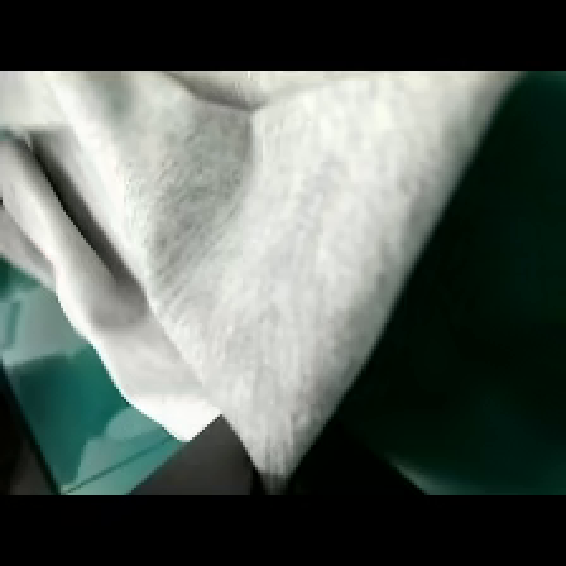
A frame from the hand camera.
Please report the distance between the lens and the spot at 18,408.
Answer:
20.0 inches
